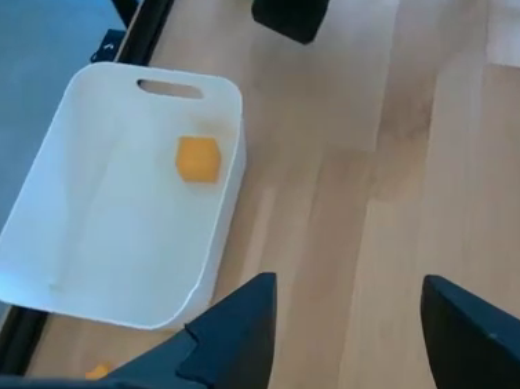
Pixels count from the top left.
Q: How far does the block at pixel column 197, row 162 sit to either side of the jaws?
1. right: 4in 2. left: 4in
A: 2
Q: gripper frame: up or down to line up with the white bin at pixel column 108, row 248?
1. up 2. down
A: 2
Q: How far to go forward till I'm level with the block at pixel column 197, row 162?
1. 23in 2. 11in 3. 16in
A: 2
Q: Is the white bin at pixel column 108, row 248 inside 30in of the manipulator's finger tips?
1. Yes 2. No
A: 1
